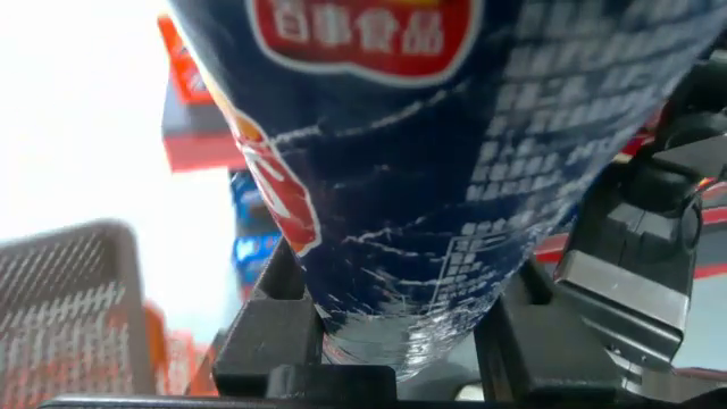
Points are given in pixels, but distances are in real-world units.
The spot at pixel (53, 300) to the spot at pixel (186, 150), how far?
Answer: About 21.2 cm.
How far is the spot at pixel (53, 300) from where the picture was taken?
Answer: About 38.9 cm.
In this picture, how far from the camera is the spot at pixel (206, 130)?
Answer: About 38.4 cm.
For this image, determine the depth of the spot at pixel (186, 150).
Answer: About 39.3 cm.
